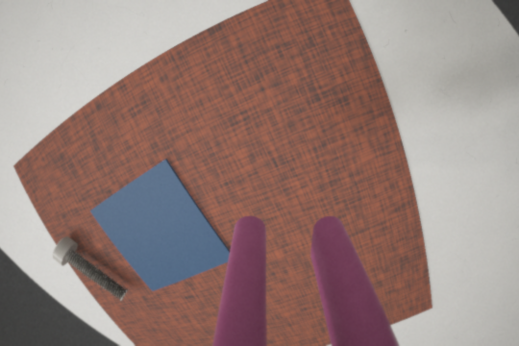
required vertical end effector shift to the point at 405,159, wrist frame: up: 0.2 inches
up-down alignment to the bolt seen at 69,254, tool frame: down: 3.8 inches
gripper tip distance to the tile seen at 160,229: 6.5 inches
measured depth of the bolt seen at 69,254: 9.6 inches
